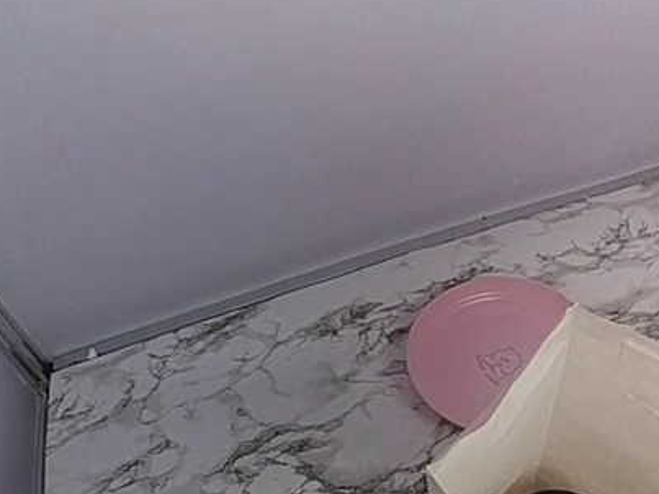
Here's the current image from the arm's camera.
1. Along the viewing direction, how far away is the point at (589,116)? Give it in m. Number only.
0.673
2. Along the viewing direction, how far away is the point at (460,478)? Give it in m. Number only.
0.234
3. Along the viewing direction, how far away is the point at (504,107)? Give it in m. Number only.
0.635
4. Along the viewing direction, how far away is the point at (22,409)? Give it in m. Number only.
0.616
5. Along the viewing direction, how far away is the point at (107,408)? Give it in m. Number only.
0.596
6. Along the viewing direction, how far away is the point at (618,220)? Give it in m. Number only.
0.670
